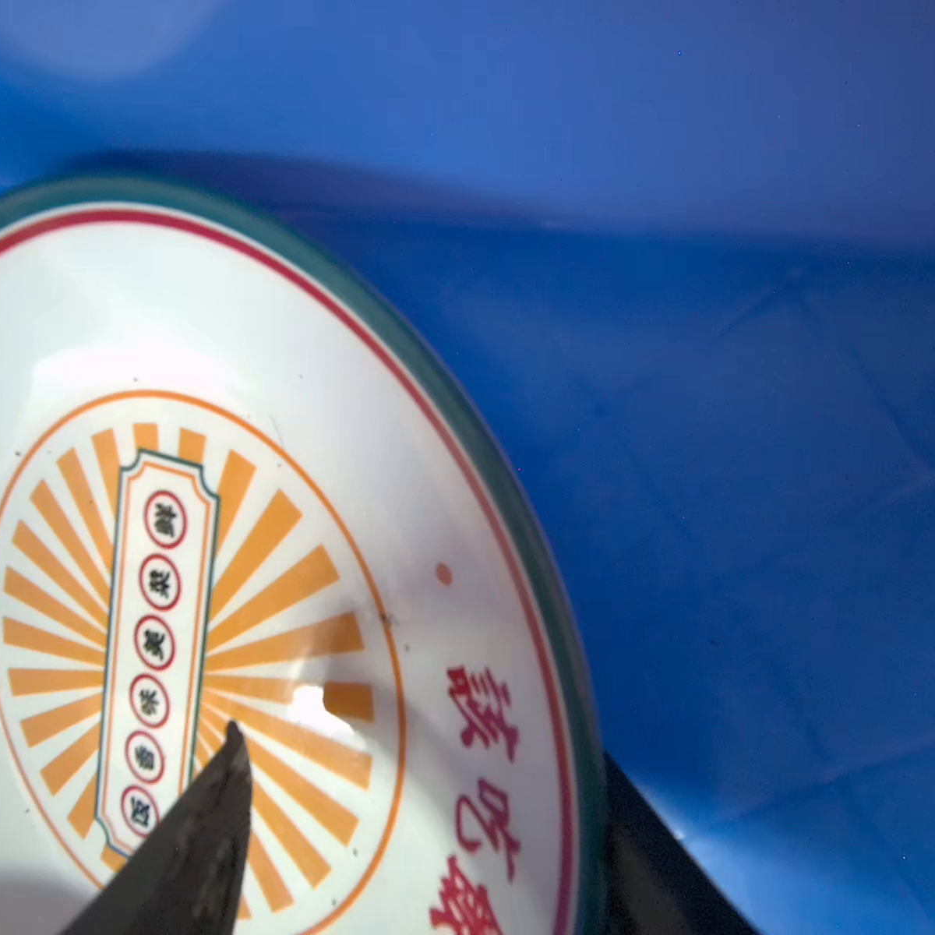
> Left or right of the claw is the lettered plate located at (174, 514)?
Left.
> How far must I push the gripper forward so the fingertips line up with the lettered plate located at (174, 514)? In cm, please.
~3.8 centimetres.
